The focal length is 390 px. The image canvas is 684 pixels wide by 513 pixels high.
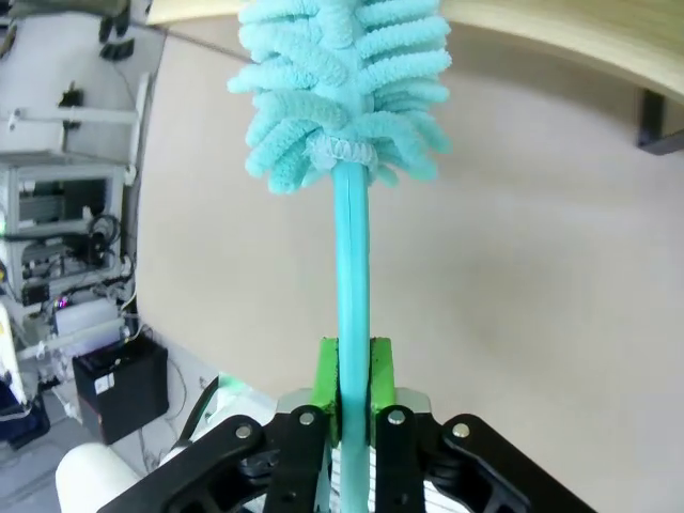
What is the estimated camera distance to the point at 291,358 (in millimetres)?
443

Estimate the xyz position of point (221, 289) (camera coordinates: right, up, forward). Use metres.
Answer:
(-0.151, -0.032, 0.469)

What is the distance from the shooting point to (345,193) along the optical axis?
0.108 m

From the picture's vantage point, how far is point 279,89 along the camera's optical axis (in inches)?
4.25

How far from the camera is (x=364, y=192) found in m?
0.109

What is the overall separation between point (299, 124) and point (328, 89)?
0.014 meters

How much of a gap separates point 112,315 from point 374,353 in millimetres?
2186

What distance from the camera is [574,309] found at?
302mm

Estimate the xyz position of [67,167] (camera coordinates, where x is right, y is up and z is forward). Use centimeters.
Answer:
(-121.1, 42.6, 136.7)

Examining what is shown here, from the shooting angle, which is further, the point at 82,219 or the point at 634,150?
the point at 82,219

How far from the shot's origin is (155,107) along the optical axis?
0.468m

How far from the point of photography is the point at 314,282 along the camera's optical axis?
40.9 cm

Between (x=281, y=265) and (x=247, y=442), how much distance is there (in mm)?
339

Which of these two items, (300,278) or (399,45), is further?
(300,278)

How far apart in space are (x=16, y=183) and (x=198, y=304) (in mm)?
1402

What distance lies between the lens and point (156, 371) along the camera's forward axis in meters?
1.827

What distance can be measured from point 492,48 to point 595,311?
25.3 centimetres

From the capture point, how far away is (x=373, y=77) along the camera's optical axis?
10.2cm

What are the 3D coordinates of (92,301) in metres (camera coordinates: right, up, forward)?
(-1.364, -0.210, 1.802)

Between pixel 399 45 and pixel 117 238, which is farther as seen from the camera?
pixel 117 238

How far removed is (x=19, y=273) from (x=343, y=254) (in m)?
1.832

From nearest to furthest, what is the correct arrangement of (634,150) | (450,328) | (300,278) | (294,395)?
(294,395) < (634,150) < (450,328) < (300,278)

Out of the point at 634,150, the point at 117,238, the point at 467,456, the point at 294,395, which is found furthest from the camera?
the point at 117,238
